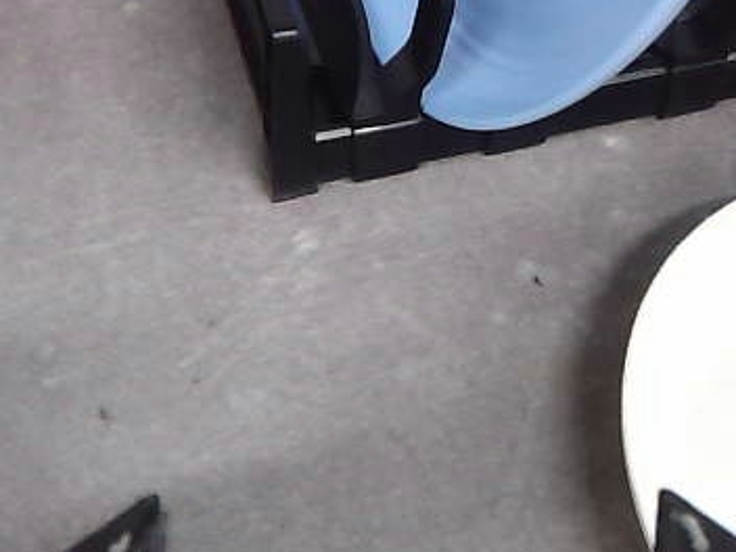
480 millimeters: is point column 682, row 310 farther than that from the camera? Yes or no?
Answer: No
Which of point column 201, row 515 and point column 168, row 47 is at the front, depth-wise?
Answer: point column 201, row 515
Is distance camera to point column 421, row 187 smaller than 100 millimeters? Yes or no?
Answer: No
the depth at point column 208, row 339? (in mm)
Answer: 306
